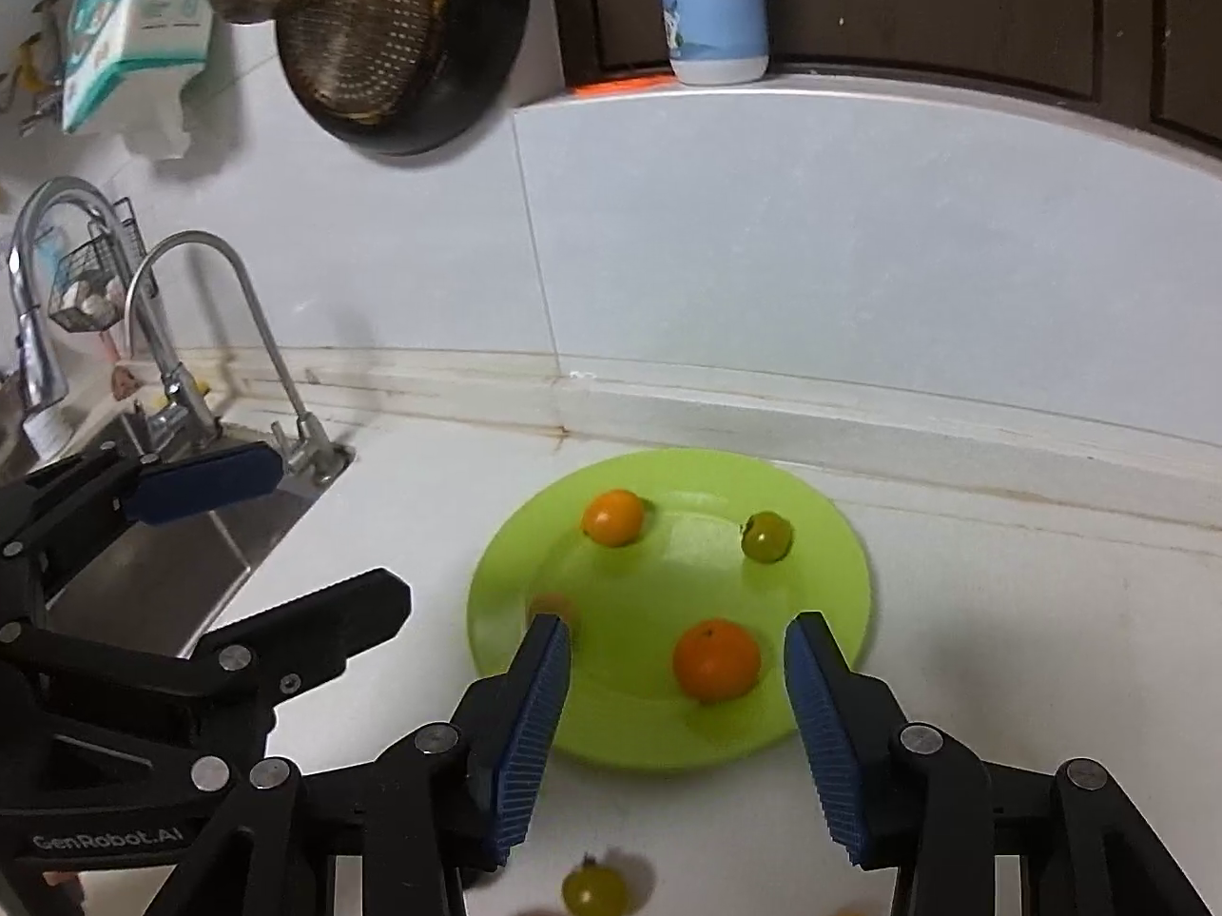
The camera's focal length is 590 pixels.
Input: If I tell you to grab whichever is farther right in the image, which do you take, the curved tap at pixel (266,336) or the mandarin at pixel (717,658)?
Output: the mandarin
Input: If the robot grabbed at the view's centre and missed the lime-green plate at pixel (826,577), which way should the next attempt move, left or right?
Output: right
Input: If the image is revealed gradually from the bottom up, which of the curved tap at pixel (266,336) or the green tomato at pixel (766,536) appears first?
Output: the green tomato
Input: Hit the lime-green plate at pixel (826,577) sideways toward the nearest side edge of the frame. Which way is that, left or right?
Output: right
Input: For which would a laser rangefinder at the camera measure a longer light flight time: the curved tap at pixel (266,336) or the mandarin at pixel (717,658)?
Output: the curved tap
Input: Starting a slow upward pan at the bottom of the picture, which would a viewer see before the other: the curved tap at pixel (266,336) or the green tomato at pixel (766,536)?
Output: the green tomato
